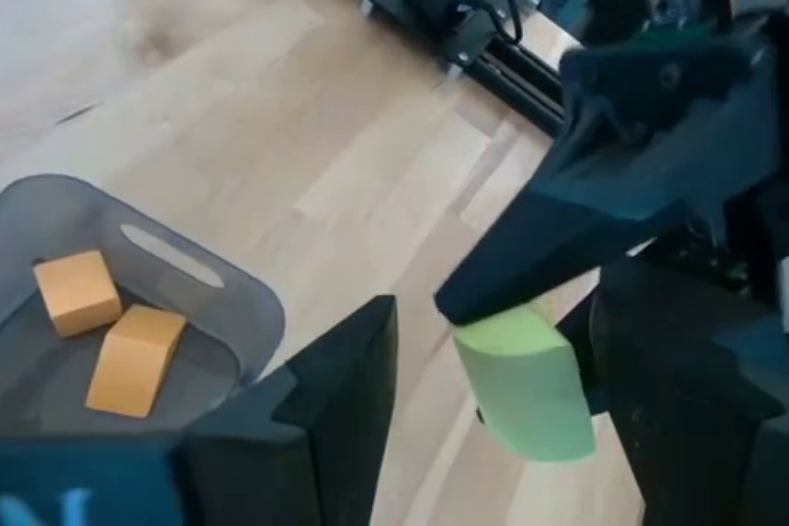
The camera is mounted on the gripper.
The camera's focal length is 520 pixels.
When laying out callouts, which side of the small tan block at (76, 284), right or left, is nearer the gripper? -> Right.
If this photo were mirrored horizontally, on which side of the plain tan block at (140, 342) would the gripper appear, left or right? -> Left.
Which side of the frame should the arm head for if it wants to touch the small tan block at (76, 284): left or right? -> Left.
